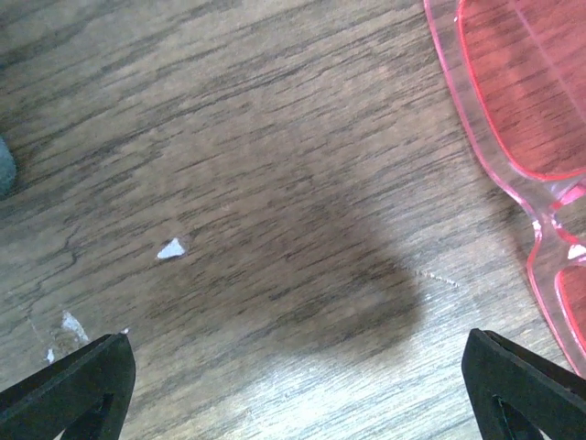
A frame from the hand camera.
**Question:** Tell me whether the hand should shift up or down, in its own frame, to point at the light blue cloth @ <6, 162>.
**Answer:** Move up.

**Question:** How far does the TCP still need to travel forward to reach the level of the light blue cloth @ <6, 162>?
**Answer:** Close to 0.7 inches.

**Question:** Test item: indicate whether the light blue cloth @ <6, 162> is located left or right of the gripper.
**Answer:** The light blue cloth @ <6, 162>? left.

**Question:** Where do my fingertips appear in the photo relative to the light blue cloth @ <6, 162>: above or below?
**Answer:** The fingertips appear below the light blue cloth @ <6, 162> in the photo.

